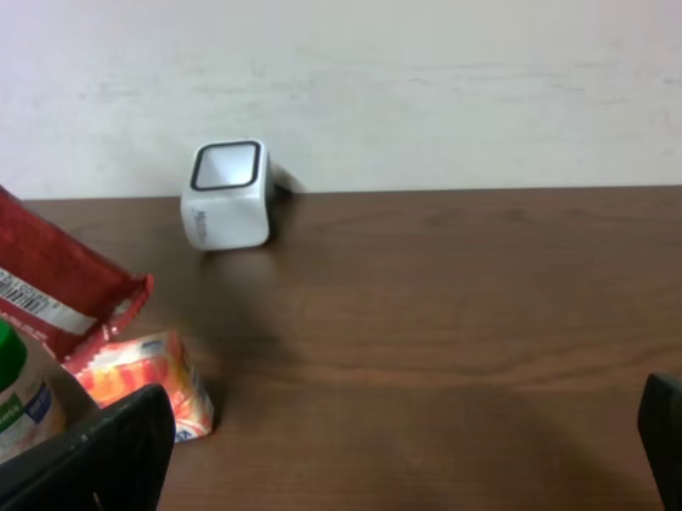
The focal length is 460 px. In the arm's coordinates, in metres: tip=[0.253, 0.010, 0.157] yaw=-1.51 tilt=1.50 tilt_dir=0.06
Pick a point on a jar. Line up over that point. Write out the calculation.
Jar: pixel (7, 416)
Going straight down, the gripper lands: below the picture
Offset right in the picture ≈ -0.233 m
Offset up in the picture ≈ 0.116 m
Picture right, in the arm's axes = (cos(yaw), sin(yaw)) = (cos(-1.51), sin(-1.51)) = (0.061, -0.998)
Picture up, in the arm's axes = (-sin(yaw), cos(yaw)) = (0.998, 0.061)
Move = offset right * picture right + offset up * picture up = -0.233 * (0.061, -0.998) + 0.116 * (0.998, 0.061) = (0.102, 0.240) m
Target = tip + move = (0.253, 0.010) + (0.102, 0.240) = (0.355, 0.250) m
Distance to move = sqrt(0.102^2 + 0.240^2) = 0.261 m
Lined up before moving (within 0.02 m)? 0.261 >= 0.02, so no
